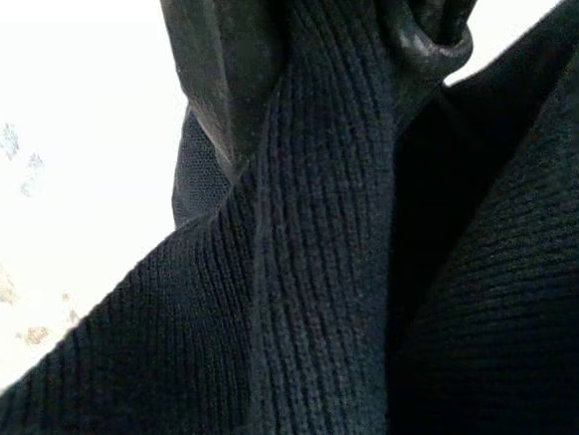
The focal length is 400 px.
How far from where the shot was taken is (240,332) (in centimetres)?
6.2

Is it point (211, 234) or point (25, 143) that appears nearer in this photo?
point (211, 234)

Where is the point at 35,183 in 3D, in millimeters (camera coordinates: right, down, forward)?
(-576, -77, 888)

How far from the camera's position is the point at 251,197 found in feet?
0.20

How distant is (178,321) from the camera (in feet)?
0.21

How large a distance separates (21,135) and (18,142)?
19mm

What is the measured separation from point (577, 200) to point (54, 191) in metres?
1.02

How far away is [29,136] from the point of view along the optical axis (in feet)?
2.73

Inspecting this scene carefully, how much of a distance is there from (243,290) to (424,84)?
43 millimetres

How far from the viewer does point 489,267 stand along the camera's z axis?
0.201 feet

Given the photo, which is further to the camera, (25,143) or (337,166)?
(25,143)

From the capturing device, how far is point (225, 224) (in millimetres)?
64

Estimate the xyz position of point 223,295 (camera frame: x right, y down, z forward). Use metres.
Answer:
(-0.011, 0.012, 0.063)

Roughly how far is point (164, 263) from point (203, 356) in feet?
0.06

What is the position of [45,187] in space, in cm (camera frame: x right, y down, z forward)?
(-55.6, -6.8, 89.3)

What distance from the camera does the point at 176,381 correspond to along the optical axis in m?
0.06

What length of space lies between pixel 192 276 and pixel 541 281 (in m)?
0.05

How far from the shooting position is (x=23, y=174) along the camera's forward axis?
0.88 meters

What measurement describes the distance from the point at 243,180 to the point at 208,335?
0.03 metres

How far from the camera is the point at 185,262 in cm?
6.6
